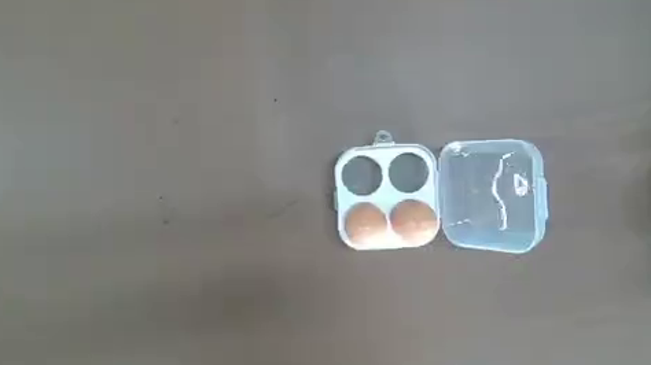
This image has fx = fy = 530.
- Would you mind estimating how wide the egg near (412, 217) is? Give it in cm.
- 4.7 cm
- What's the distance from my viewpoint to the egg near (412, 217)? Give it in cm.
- 52.6 cm
